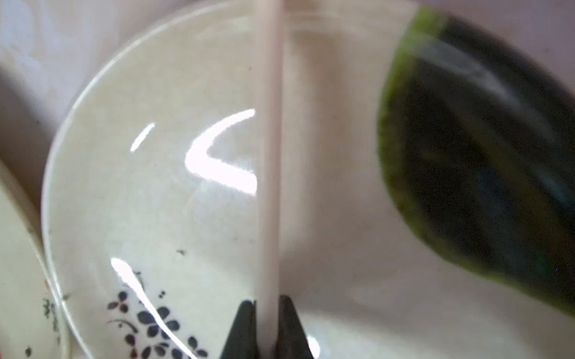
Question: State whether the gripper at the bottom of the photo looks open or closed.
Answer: The gripper looks closed around a pale, thin stick.

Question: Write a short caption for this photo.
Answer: Cream plate with dark floral print

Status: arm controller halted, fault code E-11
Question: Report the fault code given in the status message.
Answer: E-11

Question: I'd like the distance from the camera to the spot at <34, 341>. Tell me briefly.
Answer: Close to 14.5 centimeters.

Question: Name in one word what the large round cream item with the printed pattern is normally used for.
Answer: Serving

